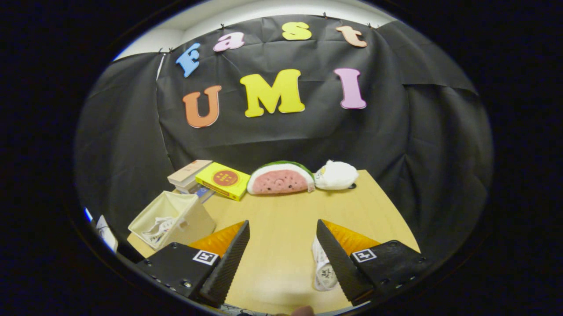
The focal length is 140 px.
Need the farther of the surface at (302, 164) and the surface at (298, 185) from the camera. Answer: surface at (302, 164)
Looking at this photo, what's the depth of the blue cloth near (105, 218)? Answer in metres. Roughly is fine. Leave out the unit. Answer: not in this picture
At which pixel can you see a white plush, and how far away, in metres? Answer: (337, 174), 0.54 m
Estimate depth: the surface at (278, 126). Answer in metres. Roughly is fine. Leave out the unit. Answer: 0.79
